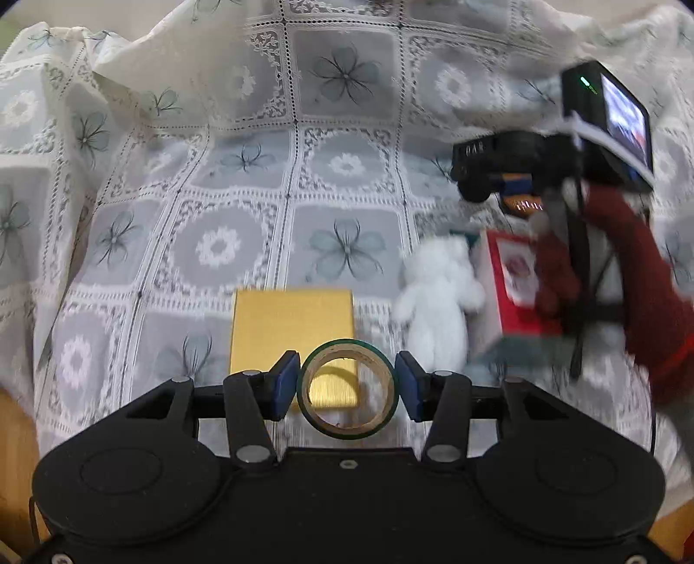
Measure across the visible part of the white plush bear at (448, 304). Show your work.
Real span ~ 6.3 cm
Edge pixels: (401, 291), (476, 312)
Apparent span = sqrt((476 - 401)**2 + (312 - 291)**2) = 78 px
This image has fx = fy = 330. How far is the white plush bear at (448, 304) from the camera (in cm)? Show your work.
Distance = focal length * real span / apparent span = 330 * 6.3 / 78 = 26.7 cm
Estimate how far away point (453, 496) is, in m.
0.047
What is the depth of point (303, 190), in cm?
34.3
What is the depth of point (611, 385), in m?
0.233
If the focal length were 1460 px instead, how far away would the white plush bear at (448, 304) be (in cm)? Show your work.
Distance = focal length * real span / apparent span = 1460 * 6.3 / 78 = 117.9 cm
